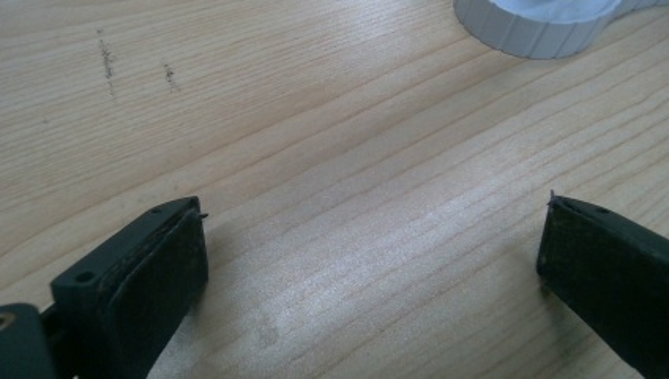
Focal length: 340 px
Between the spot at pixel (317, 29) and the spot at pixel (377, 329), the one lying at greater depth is the spot at pixel (317, 29).
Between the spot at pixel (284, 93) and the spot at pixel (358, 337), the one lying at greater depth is the spot at pixel (284, 93).
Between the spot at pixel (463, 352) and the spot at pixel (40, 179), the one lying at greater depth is the spot at pixel (40, 179).
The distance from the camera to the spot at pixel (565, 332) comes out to 8.9 centimetres.
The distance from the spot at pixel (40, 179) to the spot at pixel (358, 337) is 11.2 centimetres.
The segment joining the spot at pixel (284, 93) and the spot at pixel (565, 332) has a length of 11.2 centimetres.
